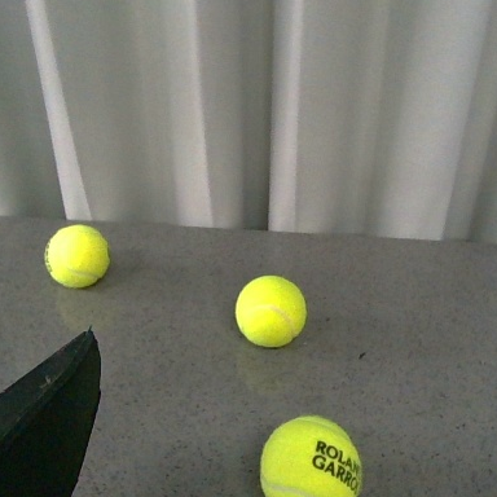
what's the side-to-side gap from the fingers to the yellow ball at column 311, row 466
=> Roughly 2.1 centimeters to the right for the yellow ball at column 311, row 466.
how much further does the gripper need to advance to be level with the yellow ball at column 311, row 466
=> Roughly 13.1 centimeters ahead of the tips.
